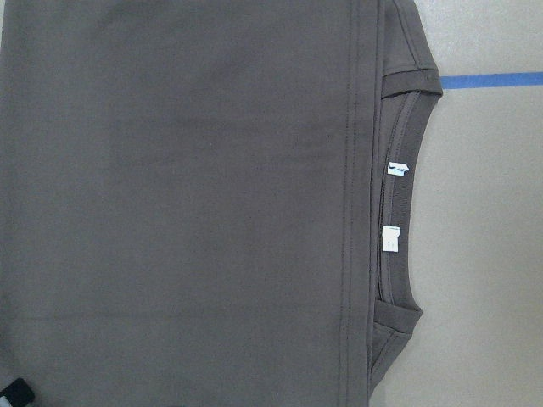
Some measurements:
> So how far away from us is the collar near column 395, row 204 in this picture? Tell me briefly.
Maybe 302 mm.
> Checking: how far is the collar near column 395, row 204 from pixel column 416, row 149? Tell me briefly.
Estimated: 45 mm.
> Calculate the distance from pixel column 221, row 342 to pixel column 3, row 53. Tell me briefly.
roughly 312 mm
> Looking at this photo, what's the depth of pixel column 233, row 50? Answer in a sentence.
The camera is 319 mm from pixel column 233, row 50.
